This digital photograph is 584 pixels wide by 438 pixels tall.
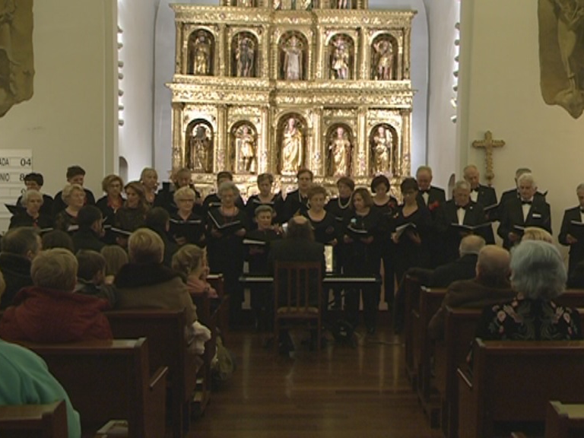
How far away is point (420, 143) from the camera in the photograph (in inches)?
603

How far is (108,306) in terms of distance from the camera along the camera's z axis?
13.7 ft

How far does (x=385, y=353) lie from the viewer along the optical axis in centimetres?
720

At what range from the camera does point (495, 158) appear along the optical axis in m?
10.7

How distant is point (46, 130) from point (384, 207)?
192 inches

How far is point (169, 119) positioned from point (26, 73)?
4.73m

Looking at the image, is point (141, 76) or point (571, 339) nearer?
point (571, 339)

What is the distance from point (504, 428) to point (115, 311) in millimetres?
2090

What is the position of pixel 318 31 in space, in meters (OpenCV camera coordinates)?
(0.49, -3.49, 14.97)

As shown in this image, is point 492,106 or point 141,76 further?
point 141,76

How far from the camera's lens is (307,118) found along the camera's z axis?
49.4 feet

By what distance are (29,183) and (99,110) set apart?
7.32ft

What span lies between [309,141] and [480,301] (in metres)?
10.8

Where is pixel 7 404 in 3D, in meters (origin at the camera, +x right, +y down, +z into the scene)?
(-0.85, 0.55, 2.45)

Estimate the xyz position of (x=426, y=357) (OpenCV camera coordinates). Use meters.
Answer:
(0.91, 0.94, 5.39)

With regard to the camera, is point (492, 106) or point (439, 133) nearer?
point (492, 106)

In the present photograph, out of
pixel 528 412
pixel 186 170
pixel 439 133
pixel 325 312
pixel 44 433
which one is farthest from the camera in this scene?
pixel 439 133

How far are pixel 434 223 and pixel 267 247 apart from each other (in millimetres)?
1800

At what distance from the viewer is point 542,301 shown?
353 centimetres

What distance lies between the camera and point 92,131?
35.8 feet

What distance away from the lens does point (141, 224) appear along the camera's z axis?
7746mm

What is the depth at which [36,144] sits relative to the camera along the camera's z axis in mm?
10815

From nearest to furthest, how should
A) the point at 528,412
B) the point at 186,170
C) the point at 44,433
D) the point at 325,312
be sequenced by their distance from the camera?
the point at 44,433
the point at 528,412
the point at 325,312
the point at 186,170
